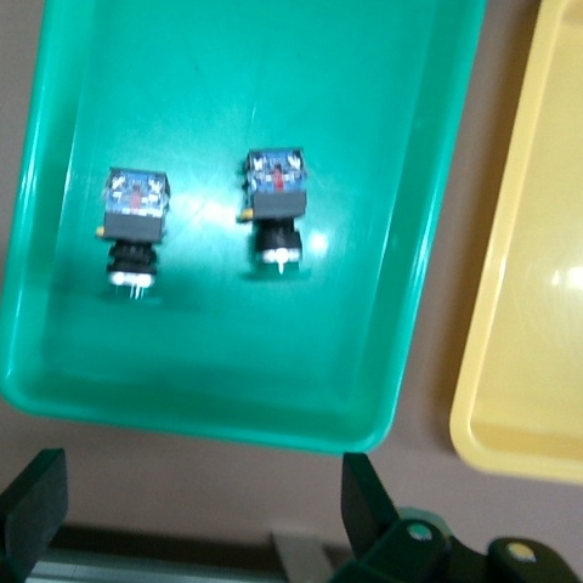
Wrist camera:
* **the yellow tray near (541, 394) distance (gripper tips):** 11.6 in
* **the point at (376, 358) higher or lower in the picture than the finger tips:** higher
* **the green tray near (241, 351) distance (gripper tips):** 6.0 in
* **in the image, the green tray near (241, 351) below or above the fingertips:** above
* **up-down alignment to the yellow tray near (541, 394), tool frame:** down 1.4 in
